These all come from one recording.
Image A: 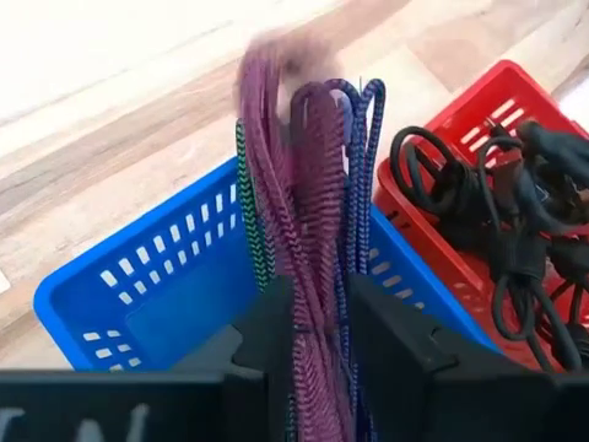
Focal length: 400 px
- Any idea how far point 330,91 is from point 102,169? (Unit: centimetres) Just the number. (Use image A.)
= 12.3
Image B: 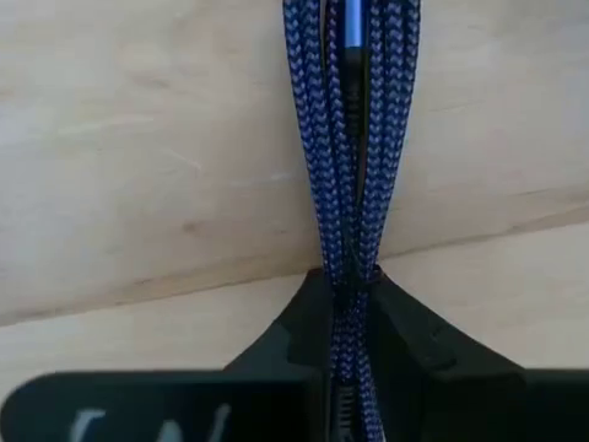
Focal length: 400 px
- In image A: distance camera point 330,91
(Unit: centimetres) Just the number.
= 13.4
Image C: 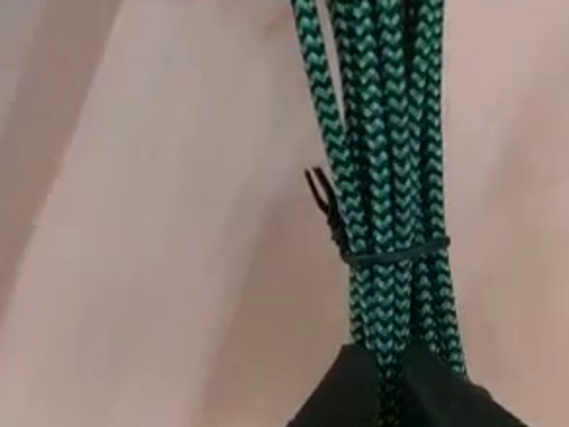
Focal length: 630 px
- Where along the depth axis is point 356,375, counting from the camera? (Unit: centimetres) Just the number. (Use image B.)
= 10.3
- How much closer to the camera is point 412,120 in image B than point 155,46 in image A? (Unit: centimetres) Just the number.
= 13.4
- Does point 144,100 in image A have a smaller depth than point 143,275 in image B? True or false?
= False
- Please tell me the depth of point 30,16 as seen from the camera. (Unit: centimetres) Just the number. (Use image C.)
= 14.4
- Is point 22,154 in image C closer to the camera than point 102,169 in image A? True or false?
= True
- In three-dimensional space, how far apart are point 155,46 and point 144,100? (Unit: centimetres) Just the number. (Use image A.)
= 3.6
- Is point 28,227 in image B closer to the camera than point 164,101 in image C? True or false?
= True
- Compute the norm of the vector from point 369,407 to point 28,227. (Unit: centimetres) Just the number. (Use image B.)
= 9.8
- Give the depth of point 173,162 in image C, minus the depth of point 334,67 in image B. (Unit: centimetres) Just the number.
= 5.9
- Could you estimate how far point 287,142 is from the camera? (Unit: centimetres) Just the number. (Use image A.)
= 13.7
